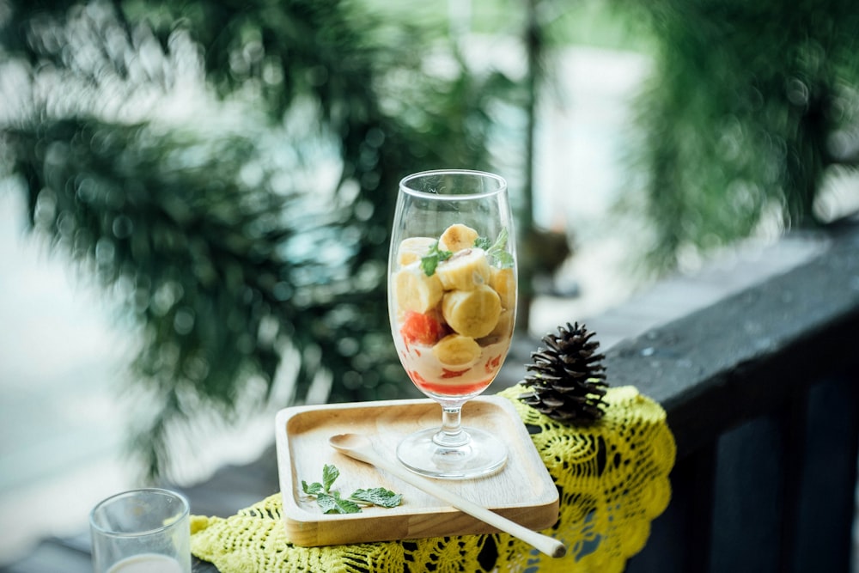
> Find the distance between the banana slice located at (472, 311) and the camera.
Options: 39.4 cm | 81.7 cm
81.7 cm
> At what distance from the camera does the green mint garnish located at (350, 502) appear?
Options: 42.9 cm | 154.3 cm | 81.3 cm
81.3 cm
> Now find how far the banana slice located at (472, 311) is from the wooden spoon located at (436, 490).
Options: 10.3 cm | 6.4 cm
10.3 cm
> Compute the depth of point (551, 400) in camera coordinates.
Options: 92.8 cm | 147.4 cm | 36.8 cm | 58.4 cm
92.8 cm
